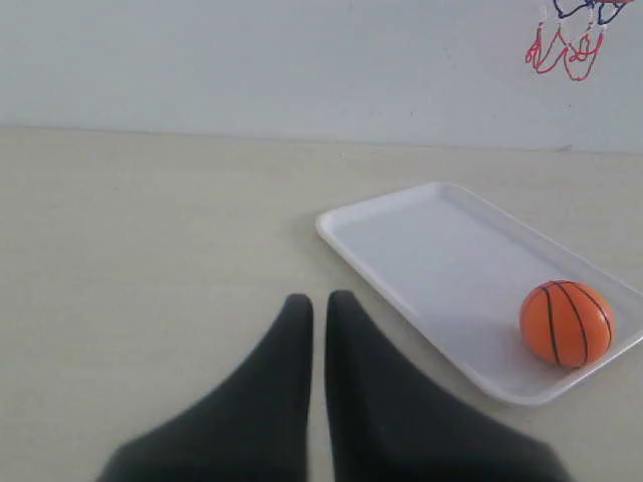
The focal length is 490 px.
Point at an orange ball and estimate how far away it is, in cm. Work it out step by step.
Pixel: (567, 322)
Edges: (556, 364), (576, 282)
Size in pixels = sqrt((576 - 556)**2 + (364 - 282)**2) = 84 px
Real size ~ 5.9 cm
Distance = focal length * real size / size in pixels = 490 * 5.9 / 84 = 34.4 cm
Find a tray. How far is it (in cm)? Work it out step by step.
Pixel: (431, 256)
Edges: (337, 209), (603, 366)
Size in pixels = sqrt((603 - 337)**2 + (366 - 209)**2) = 309 px
Real size ~ 27.4 cm
Distance = focal length * real size / size in pixels = 490 * 27.4 / 309 = 43.4 cm
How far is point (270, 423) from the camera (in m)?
0.065
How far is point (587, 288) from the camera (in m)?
0.355
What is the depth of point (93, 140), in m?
0.661
